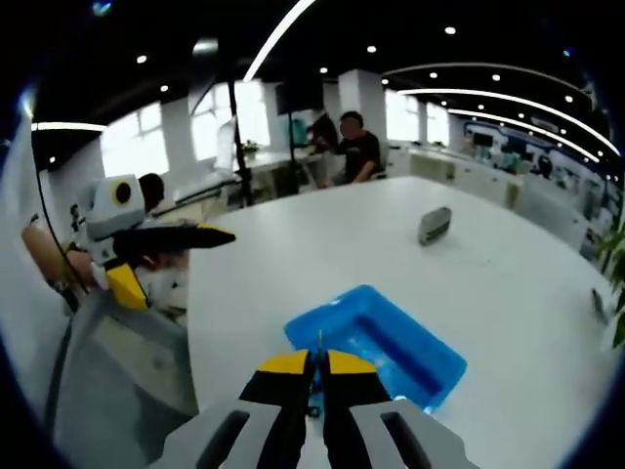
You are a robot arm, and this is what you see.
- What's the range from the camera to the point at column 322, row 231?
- About 52.9 cm.
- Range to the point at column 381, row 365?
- About 21.1 cm.
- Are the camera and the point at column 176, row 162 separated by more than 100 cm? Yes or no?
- Yes.
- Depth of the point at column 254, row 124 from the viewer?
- About 340.6 cm.
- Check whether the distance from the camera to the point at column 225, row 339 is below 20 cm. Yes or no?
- No.
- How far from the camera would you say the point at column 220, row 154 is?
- About 81.8 cm.
